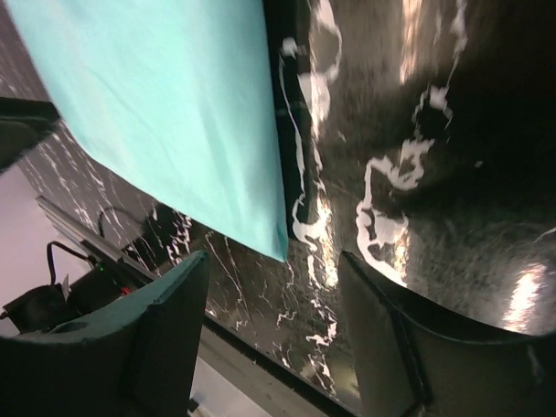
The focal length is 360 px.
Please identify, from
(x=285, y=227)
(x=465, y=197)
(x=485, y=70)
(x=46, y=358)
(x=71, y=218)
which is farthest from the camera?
(x=71, y=218)

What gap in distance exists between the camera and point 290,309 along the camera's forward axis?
0.252 m

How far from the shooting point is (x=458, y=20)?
0.308 feet

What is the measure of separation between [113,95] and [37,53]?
9.4 cm

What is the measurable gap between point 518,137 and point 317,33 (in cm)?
7.1

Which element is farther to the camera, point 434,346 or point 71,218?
point 71,218

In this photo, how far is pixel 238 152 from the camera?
0.517 ft

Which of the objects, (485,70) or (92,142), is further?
(92,142)

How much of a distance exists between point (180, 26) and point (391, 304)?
12.2 cm

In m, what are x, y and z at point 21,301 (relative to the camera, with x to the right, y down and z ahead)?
(-0.354, 0.128, 0.487)

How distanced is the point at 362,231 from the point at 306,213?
0.031m

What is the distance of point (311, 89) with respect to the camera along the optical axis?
5.37 inches

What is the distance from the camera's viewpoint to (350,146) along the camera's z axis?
0.458 ft

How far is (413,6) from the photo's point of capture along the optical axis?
0.099 metres

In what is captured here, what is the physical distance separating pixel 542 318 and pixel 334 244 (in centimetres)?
8.8

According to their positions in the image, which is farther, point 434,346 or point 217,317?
point 217,317

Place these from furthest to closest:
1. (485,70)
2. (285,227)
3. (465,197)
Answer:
(285,227) → (465,197) → (485,70)

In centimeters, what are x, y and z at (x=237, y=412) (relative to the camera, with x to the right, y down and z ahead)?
(-6.7, 33.6, 58.1)

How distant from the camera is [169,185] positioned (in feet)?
0.716

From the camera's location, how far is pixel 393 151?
0.128m

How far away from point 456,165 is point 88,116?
0.231 meters

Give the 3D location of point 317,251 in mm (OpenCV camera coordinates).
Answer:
(21, 23, 192)

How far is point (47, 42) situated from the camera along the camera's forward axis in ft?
0.717
